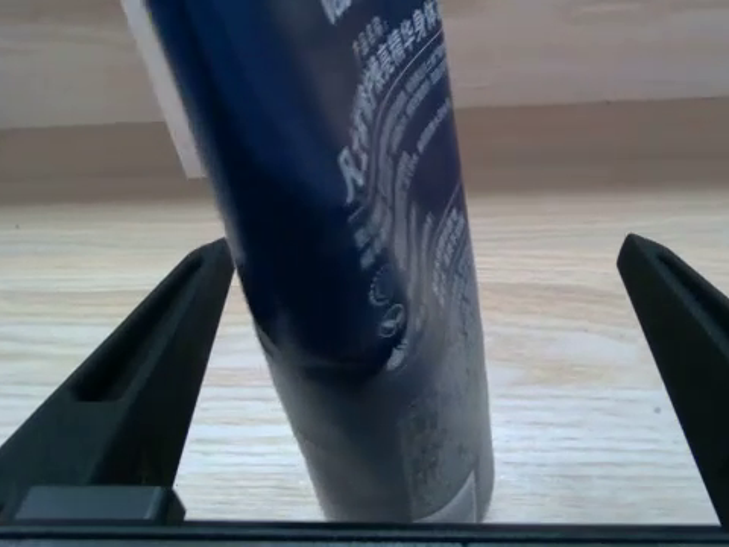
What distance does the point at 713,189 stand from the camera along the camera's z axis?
29.5 centimetres

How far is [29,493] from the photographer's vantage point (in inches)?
2.53

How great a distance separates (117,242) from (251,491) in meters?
0.20

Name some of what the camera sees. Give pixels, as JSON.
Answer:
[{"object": "dark blue tube", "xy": [365, 274]}]

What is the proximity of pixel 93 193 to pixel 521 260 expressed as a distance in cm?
30.1

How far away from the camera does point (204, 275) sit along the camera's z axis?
0.11 meters

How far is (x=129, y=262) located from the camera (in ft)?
1.00

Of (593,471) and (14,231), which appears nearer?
(593,471)

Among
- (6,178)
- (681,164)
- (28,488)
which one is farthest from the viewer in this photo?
(6,178)

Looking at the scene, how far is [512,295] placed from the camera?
25.4 cm

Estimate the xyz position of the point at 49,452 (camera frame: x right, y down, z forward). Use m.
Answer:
(-0.043, 0.025, 0.071)

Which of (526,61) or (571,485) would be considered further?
(526,61)

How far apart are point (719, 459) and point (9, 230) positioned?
0.41 m

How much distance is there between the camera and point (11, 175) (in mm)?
402

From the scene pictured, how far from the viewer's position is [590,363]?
0.726 feet

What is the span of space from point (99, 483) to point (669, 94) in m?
0.44

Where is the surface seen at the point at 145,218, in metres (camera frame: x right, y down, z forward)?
(-0.144, -0.037, 0.337)

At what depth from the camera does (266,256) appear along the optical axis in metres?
0.08
